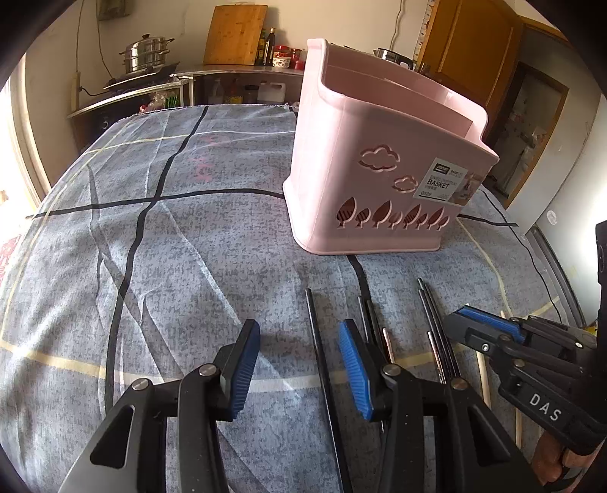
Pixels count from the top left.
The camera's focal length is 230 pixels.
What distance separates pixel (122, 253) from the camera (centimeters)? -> Maybe 13.6 centimeters.
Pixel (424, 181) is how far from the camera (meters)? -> 0.132 meters.
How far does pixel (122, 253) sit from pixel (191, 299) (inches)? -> It's about 2.9 inches.
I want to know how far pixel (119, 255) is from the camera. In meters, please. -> Estimated at 0.135 meters.
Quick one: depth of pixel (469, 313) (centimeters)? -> Its depth is about 12.5 centimeters.
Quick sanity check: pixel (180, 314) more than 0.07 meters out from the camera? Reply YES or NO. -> YES.
